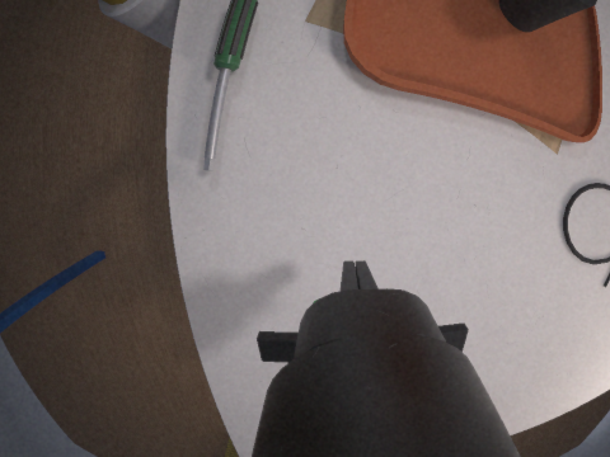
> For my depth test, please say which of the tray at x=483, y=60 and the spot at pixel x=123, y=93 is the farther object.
the spot at pixel x=123, y=93
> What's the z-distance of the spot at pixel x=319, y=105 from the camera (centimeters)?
The spot at pixel x=319, y=105 sits about 20.0 centimeters away.
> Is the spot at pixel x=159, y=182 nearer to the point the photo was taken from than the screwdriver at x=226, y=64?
nope
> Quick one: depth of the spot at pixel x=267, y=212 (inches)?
It's about 9.0 inches away.
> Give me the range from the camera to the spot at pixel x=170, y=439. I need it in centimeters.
Around 184.4 centimeters.
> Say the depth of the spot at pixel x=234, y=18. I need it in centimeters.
I'd say 16.4 centimeters.
